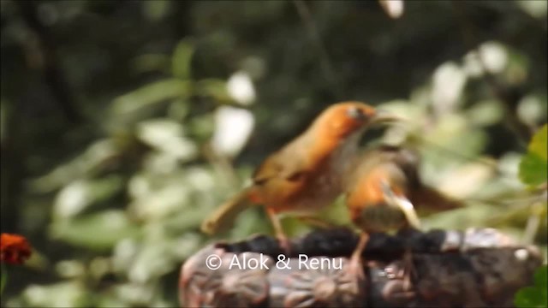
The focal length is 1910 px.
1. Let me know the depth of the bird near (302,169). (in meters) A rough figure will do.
roughly 1.8 m
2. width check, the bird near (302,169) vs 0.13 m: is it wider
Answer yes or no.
no
